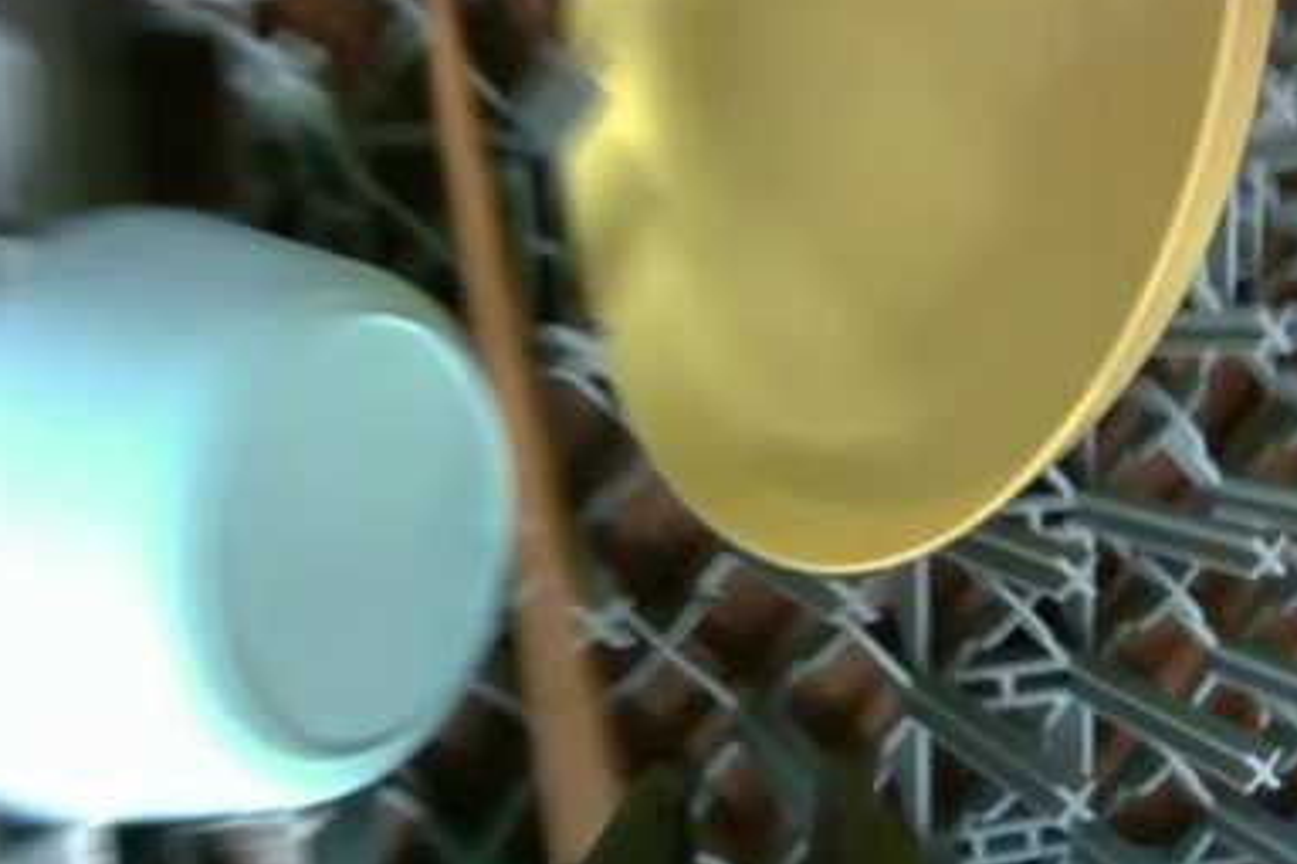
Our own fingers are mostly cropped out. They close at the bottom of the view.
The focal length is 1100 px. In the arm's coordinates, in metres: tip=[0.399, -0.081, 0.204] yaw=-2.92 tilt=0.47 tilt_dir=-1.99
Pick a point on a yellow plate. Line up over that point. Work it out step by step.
Yellow plate: pixel (922, 38)
Where the gripper would land: (541, 584)
Error right in the picture ≈ 0.062 m
Error up in the picture ≈ 0.102 m
Picture right, in the arm's axes = (cos(yaw), sin(yaw)) = (cos(-2.92), sin(-2.92)) = (-0.976, -0.220)
Picture up, in the arm's axes = (-sin(yaw), cos(yaw)) = (0.220, -0.976)
Move = error right · picture right + error up · picture up = 0.062 · (-0.976, -0.220) + 0.102 · (0.220, -0.976) = (-0.038, -0.113) m
New position = tip + move = (0.399, -0.081) + (-0.038, -0.113) = (0.361, -0.194) m
Length of the move = √((-0.038)² + (-0.113)²) = 0.119 m
Lined up already (within 0.02 m)? 0.119 ≥ 0.02, so no
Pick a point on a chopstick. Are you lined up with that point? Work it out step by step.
Chopstick: pixel (560, 682)
Where the gripper would land: (541, 584)
Error right in the picture ≈ 0.003 m
Error up in the picture ≈ -0.019 m
Picture right, in the arm's axes = (cos(yaw), sin(yaw)) = (cos(-2.92), sin(-2.92)) = (-0.976, -0.220)
Picture up, in the arm's axes = (-sin(yaw), cos(yaw)) = (0.220, -0.976)
Move = error right · picture right + error up · picture up = 0.003 · (-0.976, -0.220) + (-0.019) · (0.220, -0.976) = (-0.007, 0.018) m
New position = tip + move = (0.399, -0.081) + (-0.007, 0.018) = (0.392, -0.063) m
Length of the move = √((-0.007)² + 0.018²) = 0.019 m
Lined up (within 0.02 m)? 0.019 < 0.02, so yes
